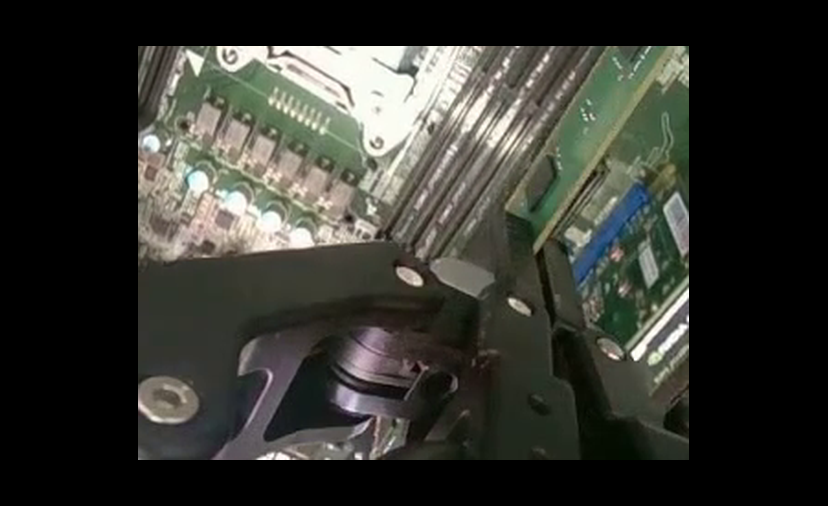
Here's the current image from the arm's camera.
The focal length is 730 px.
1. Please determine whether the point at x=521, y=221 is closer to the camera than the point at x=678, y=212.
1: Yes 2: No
1
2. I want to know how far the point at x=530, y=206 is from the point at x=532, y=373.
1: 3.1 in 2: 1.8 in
1
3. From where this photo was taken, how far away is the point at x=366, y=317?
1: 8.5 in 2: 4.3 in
2
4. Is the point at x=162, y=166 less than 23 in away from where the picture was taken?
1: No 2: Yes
2
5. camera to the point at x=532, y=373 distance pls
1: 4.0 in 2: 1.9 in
1
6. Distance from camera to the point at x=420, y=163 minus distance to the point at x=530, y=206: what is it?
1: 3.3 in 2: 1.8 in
1
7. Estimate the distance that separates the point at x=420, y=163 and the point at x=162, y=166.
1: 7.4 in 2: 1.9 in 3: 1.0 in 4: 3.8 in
4
